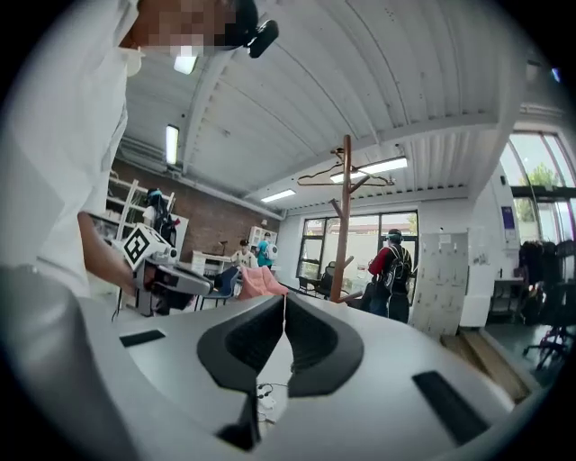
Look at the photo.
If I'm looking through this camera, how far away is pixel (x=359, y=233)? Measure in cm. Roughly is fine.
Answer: 367 cm
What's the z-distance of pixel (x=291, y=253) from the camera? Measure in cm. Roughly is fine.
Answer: 495 cm
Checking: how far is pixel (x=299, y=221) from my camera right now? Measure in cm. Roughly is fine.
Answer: 508 cm
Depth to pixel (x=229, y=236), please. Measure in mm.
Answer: 4335 mm
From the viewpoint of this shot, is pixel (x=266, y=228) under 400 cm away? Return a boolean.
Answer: false
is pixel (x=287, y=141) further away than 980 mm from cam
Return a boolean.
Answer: true
